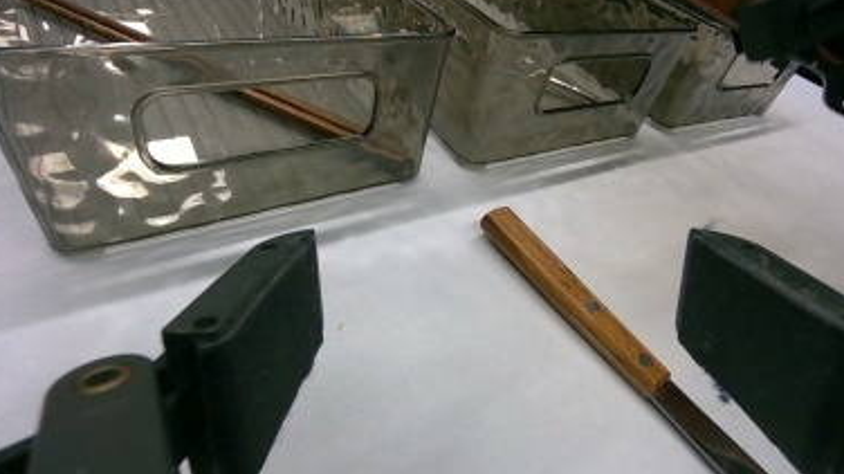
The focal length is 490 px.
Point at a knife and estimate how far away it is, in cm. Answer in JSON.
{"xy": [625, 353], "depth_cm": 18.0}
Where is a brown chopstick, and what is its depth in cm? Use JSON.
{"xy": [335, 126], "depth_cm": 25.0}
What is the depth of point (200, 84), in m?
0.15
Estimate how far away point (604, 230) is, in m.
0.25
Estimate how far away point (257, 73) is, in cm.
16.0
